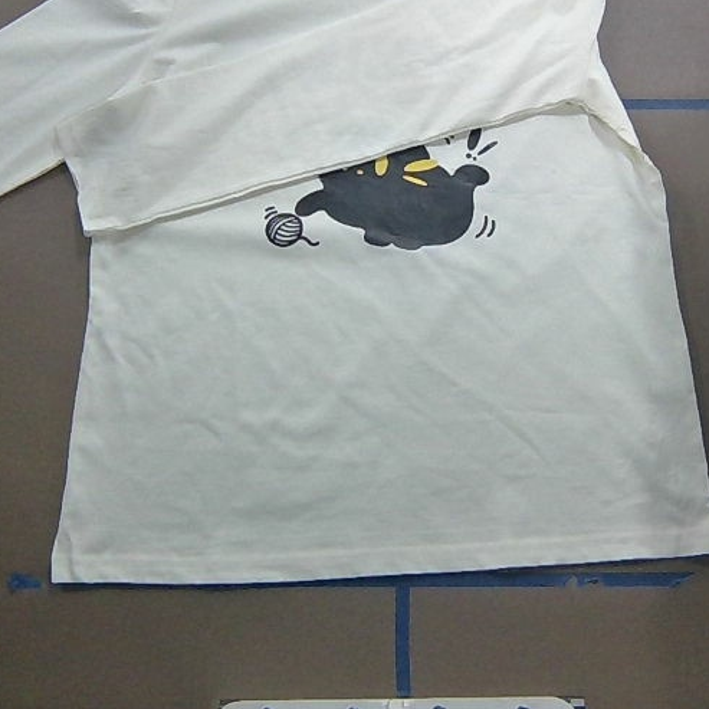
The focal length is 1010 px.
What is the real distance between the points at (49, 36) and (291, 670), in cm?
58.0
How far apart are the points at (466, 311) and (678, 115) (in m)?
0.26
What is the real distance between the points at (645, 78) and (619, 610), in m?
0.45
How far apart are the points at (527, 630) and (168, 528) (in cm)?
28.0
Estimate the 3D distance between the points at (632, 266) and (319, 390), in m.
0.28
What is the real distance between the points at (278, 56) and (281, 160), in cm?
10.3
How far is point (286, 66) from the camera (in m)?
0.90
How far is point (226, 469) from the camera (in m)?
0.78
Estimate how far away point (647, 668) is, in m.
0.74
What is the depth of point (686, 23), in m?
0.93
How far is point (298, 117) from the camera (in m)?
0.89
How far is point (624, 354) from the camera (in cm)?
81.5
